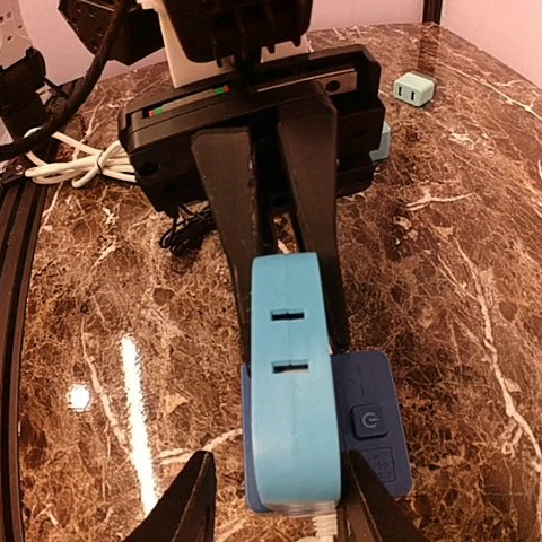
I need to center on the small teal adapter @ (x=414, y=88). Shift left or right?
right
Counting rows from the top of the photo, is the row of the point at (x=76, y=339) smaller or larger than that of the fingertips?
smaller
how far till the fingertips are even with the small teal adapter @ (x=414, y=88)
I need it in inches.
15.6 in
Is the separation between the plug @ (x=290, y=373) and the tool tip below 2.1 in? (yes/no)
yes
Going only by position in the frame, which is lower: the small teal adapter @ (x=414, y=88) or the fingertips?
the fingertips
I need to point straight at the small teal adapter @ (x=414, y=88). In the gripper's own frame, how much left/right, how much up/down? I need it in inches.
right: 6.4 in and up: 4.3 in
